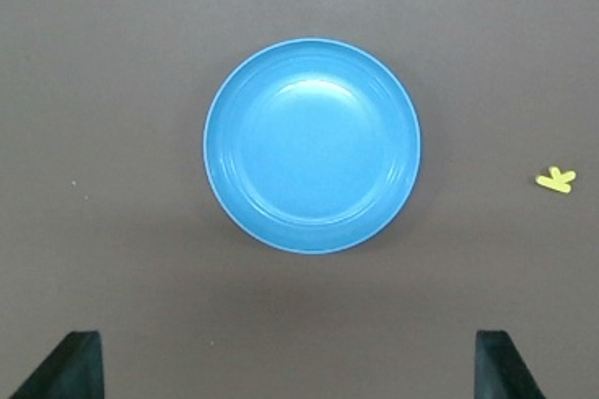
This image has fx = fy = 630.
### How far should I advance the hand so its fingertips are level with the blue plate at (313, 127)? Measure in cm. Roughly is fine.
approximately 43 centimeters

